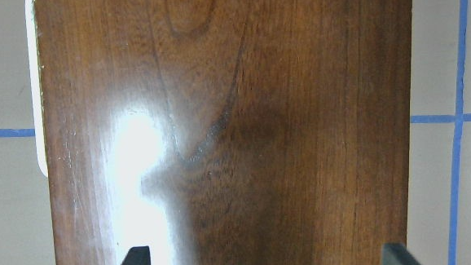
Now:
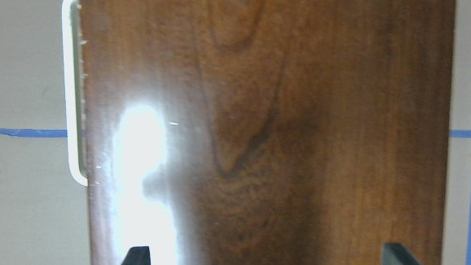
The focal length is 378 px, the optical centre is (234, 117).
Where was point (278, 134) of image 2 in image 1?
[238, 120]
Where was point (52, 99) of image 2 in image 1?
[29, 98]
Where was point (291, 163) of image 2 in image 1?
[252, 148]
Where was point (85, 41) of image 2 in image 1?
[42, 34]
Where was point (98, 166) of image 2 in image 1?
[58, 158]
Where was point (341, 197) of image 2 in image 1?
[304, 181]
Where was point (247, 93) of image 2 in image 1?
[205, 79]
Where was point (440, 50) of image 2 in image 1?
[396, 31]
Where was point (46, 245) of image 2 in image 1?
[28, 243]
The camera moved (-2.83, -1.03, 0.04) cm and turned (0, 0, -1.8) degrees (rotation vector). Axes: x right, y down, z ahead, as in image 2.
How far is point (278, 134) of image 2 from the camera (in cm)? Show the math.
Same point in image 1: (238, 120)
Lens distortion: small
With the camera's turn undone = (238, 120) rotated by (0, 0, 1.8) degrees = (238, 120)
Disparity in x = 238 - 278 = -40 px
Pixels from centre = 238 - 234 = 4 px
Depth = (focal length × move right - pixels from centre × move ahead) / disparity = (378 × (-2.83) - 4 × 0.04) / (-40) = (-1069.74 - 0.16) / (-40) = -1069.9 / (-40) = 26.7 cm
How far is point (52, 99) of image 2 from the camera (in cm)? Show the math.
Same point in image 1: (29, 98)
Lens distortion: small
With the camera's turn undone = (29, 98) rotated by (0, 0, 1.8) degrees = (30, 92)
Disparity in x = 30 - 52 = -22 px
Pixels from centre = 30 - 234 = -204 px
Depth = (focal length × move right - pixels from centre × move ahead) / disparity = (378 × (-2.83) - (-204) × 0.04) / (-22) = (-1069.74 - (-8.16)) / (-22) = -1061.58 / (-22) = 48.3 cm
